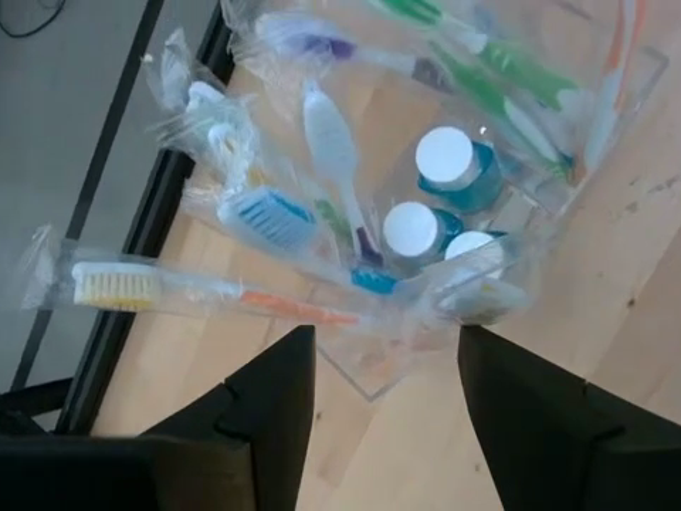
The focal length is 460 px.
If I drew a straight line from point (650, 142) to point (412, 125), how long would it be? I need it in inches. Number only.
5
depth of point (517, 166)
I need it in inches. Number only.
10
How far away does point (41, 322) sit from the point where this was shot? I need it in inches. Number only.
64
